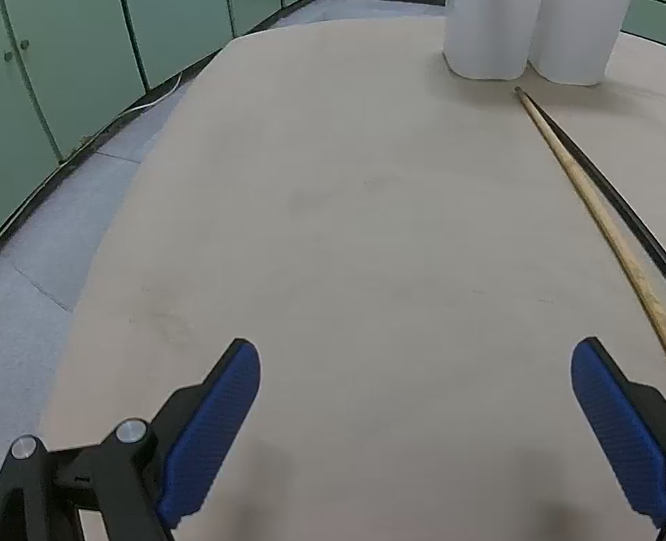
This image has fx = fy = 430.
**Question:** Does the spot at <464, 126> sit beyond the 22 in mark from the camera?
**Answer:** No

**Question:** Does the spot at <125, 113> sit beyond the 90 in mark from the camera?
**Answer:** No

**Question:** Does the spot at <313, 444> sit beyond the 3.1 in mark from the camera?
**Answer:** Yes

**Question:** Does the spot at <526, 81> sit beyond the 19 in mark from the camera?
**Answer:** No

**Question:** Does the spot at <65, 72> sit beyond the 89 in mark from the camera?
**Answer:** No

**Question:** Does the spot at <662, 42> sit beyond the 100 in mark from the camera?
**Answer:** No

